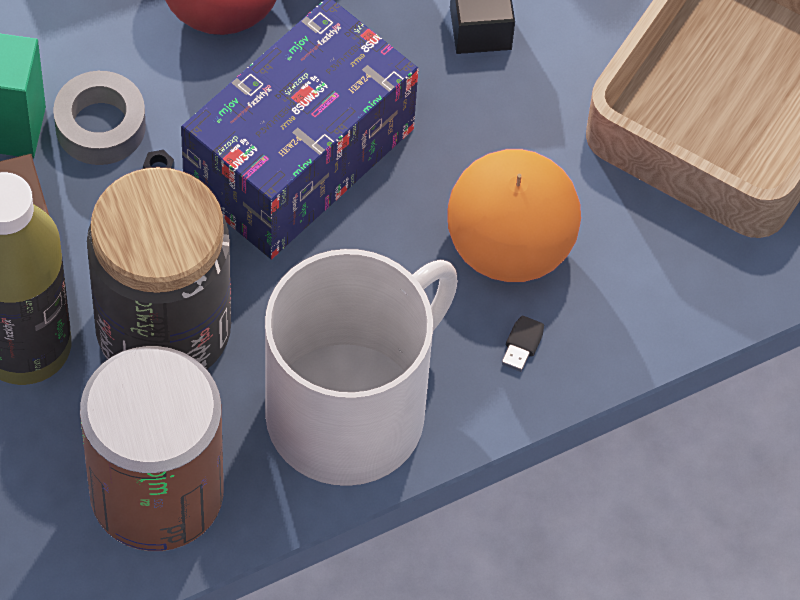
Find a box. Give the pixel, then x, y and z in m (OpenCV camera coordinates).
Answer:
(301, 125), at (-0.056, -0.099, 1.836)

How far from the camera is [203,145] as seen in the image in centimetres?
182.9

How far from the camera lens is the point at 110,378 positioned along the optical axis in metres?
1.710

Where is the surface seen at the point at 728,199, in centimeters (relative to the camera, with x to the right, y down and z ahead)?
(18.9, -5.8, 187.0)

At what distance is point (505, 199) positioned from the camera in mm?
1818

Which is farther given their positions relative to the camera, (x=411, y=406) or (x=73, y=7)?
(x=73, y=7)

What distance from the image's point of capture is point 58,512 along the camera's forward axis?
5.883 ft

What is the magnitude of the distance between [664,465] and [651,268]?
653 mm

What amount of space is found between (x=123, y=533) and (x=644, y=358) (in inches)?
12.43

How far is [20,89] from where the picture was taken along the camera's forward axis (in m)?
1.833

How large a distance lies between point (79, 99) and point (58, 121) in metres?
0.023

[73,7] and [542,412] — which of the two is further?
[73,7]

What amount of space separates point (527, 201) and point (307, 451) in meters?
0.188

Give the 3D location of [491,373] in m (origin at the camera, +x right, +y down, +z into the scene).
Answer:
(0.052, 0.042, 1.843)

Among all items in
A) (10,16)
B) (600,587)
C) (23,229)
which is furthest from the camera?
(600,587)

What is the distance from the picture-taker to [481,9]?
192.0cm

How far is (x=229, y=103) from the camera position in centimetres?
184.1

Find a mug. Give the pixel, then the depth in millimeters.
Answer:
(351,348), 1843 millimeters

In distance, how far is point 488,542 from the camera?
2.477 meters
